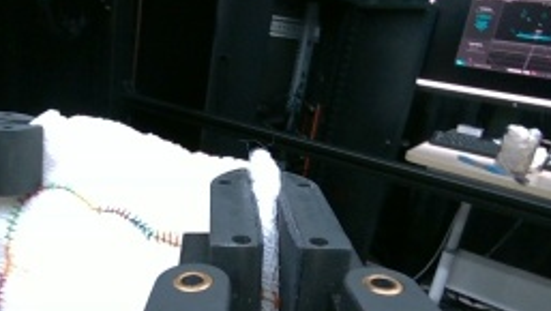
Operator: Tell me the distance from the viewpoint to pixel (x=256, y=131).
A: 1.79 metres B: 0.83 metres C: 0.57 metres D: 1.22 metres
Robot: D
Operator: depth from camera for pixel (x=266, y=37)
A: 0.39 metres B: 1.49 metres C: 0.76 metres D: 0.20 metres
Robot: B
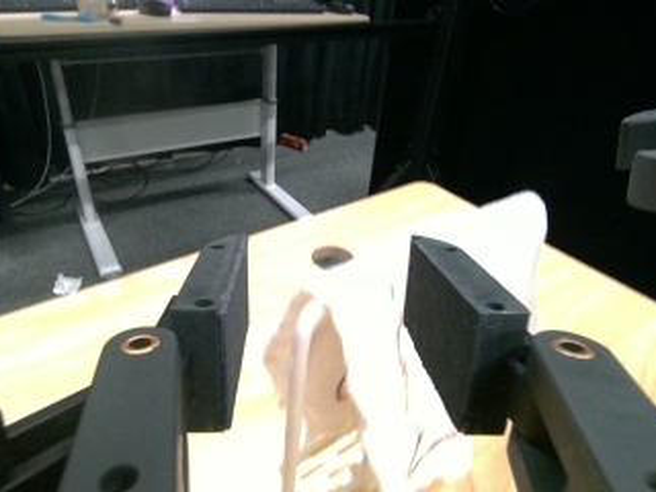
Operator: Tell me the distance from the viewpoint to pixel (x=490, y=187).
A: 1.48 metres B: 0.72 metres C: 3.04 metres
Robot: A
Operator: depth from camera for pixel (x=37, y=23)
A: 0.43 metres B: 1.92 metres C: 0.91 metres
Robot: C
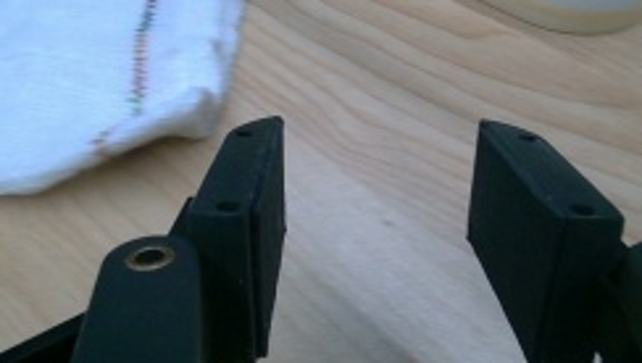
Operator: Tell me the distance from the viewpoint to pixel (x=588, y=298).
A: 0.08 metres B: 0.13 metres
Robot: A
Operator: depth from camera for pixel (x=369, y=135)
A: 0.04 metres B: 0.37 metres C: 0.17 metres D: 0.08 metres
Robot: C
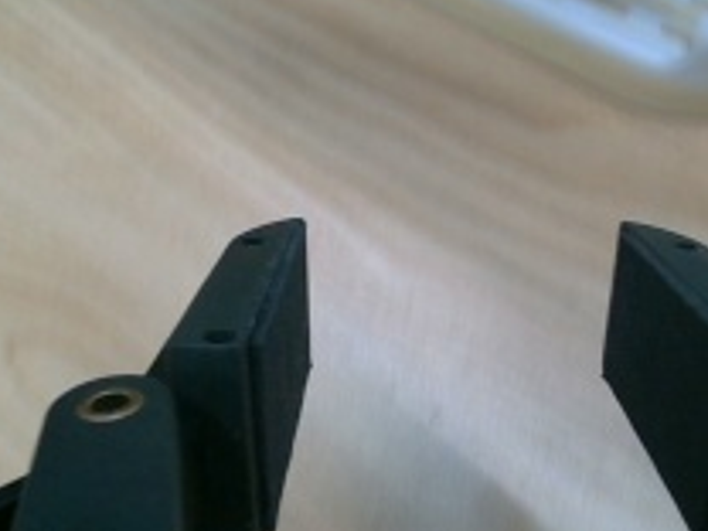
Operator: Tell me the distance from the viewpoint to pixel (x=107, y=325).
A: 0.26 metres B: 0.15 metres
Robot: B
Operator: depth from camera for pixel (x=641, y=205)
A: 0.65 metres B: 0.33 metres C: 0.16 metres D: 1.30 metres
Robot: C
